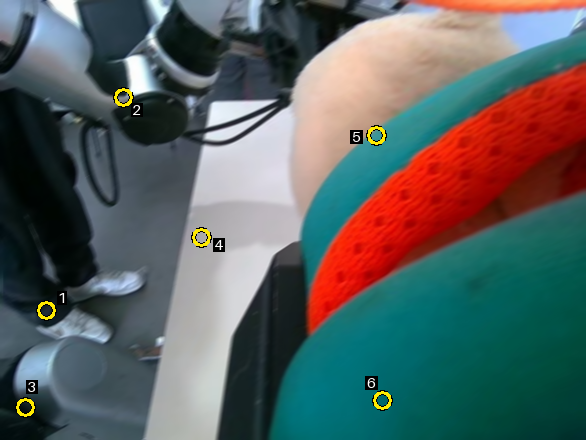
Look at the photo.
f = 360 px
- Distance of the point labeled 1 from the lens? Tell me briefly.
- Around 1.029 metres.
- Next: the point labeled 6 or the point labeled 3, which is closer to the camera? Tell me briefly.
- The point labeled 6 is nearer the lens.
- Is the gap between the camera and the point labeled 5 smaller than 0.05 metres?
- no
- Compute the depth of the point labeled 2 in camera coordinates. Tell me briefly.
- Estimated at 0.311 metres.
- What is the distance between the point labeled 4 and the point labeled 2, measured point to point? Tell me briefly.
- They're about 0.158 metres apart.
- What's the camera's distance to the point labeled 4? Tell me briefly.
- 0.395 metres, roughly.
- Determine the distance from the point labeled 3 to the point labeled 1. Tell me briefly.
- Looks like 0.853 metres.
